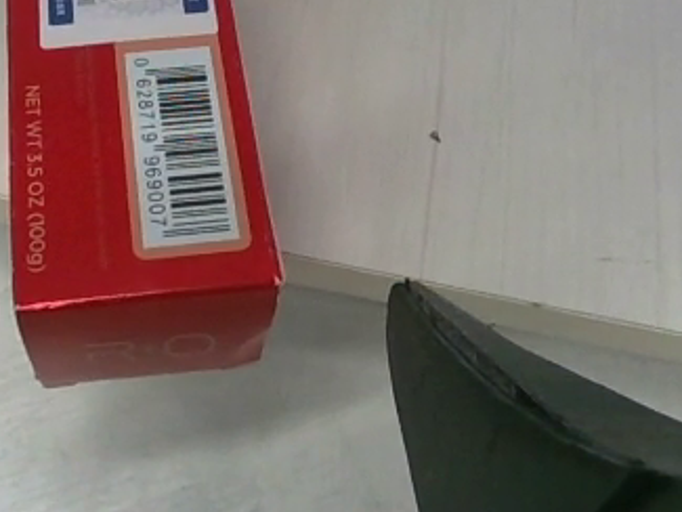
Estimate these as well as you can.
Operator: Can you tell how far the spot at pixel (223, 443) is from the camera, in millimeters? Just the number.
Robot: 235
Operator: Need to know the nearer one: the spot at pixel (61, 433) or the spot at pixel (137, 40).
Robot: spot at pixel (137, 40)
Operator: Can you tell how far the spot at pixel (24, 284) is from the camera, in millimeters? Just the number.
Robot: 134
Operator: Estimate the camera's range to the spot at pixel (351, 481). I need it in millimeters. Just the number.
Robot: 237
